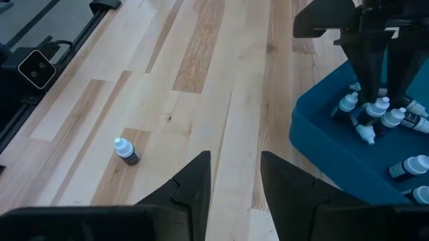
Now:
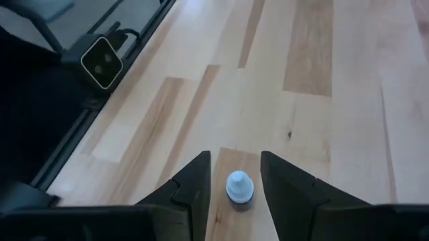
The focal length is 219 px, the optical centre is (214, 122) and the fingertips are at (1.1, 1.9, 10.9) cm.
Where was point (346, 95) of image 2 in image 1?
[210, 93]
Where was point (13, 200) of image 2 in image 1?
out of view
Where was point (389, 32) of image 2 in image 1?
[249, 49]
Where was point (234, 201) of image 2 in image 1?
[120, 156]
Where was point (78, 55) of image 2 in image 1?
[15, 63]
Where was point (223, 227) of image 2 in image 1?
[119, 175]
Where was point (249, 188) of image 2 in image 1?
[127, 146]
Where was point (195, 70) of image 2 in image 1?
[114, 74]
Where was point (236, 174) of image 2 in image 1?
[117, 138]
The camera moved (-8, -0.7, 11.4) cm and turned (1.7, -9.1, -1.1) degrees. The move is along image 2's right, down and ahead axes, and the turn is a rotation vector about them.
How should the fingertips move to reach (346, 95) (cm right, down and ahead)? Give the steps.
In image 1: (210, 93)
Lens distortion: small
Corrected for the turn = (210, 93) rotated by (-1.7, 9.1, 1.1) degrees = (245, 100)
Parallax in x = 245 - 346 = -101 px
Pixels from centre = 245 - 214 = 31 px
Depth = (focal length * move right - pixels from centre * move ahead) / parallax = (219 * (-8) - 31 * 11.4) / (-101) = (-1752 - 353.4) / (-101) = -2105.4 / (-101) = 20.8 cm
Right of the camera = (x - centre x) * depth / focal length = (346 - 214) * 20.8 / 219 = 12.5 cm
Down from the camera = (y - centre y) * depth / focal length = (95 - 122) * 20.8 / 219 = -2.6 cm
Offset = (right, down, depth) - fingertips = (12.5, -2.6, 20.8) - (1.1, 1.9, 10.9) = (11.4, -4.5, 9.9) cm
If I closed now, would that point be between the fingertips? no
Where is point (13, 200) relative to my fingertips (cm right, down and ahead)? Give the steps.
In image 1: out of view, so can't triangulate
Depth by eye: about 18.2 cm
Right of the camera: about -16.9 cm
Down from the camera: about 6.6 cm
Offset = (right, down, depth) - fingertips = (-16.9, 6.6, 18.2) - (1.1, 1.9, 10.9) = (-18.0, 4.7, 7.3) cm
If I closed now, would that point be between the fingertips? no
